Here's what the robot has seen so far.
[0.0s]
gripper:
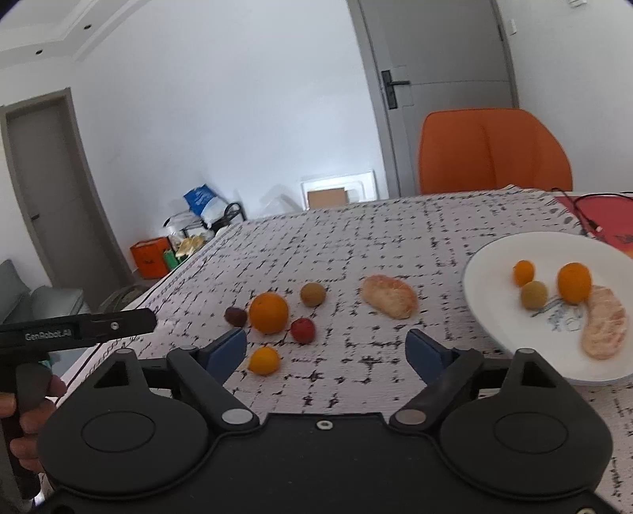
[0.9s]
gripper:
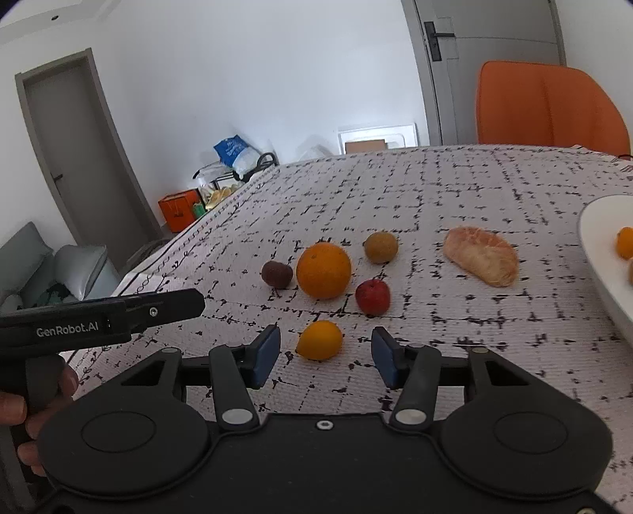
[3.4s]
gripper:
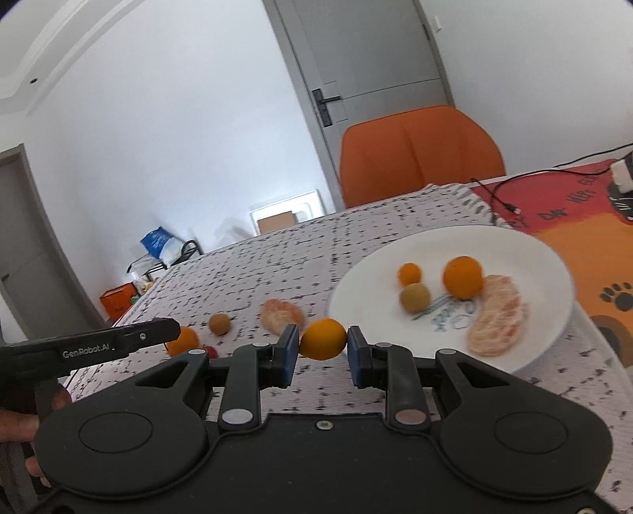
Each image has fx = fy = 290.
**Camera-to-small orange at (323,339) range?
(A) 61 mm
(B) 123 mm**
(B) 123 mm

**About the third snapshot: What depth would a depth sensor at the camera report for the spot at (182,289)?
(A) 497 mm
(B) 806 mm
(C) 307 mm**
(A) 497 mm

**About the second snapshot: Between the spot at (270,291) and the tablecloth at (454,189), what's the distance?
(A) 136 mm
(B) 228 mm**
(B) 228 mm

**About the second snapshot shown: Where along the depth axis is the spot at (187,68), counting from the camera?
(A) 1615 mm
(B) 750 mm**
(A) 1615 mm

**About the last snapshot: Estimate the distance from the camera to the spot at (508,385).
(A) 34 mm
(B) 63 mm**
(B) 63 mm

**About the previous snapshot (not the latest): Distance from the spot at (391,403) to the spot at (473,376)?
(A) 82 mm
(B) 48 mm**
(A) 82 mm

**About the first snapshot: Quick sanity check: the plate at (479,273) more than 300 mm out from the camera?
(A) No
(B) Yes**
(A) No

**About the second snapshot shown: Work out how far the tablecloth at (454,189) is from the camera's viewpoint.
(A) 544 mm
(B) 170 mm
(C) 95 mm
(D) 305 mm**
(D) 305 mm

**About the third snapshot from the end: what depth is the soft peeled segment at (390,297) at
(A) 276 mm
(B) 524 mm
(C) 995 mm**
(A) 276 mm

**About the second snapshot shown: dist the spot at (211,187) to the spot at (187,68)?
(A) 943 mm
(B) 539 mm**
(A) 943 mm

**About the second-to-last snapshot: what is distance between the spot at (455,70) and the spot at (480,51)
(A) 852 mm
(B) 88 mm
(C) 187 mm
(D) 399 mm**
(C) 187 mm

